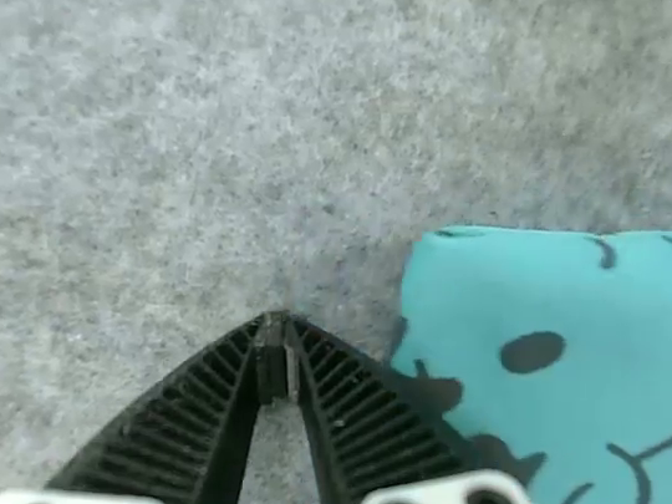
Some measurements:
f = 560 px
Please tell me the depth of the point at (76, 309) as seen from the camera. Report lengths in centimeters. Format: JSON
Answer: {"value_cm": 11.3}
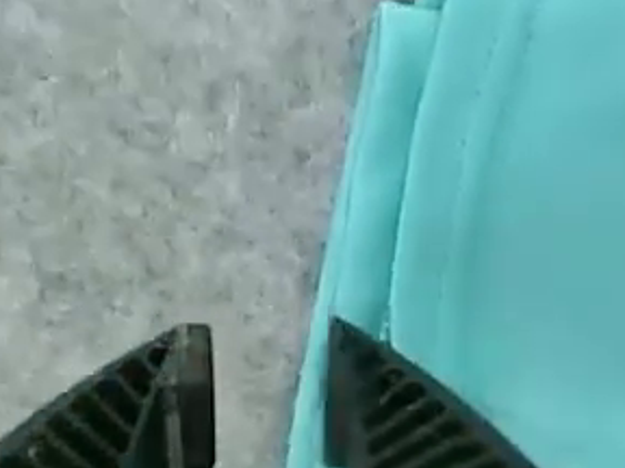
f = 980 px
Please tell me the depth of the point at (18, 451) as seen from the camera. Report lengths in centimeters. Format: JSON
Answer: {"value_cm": 10.1}
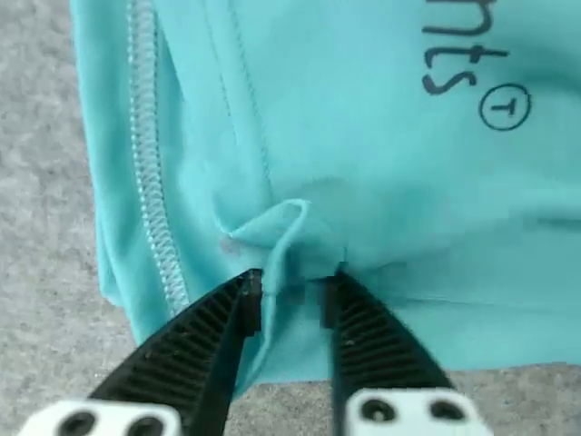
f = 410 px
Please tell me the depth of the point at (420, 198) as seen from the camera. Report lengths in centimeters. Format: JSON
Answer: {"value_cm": 11.3}
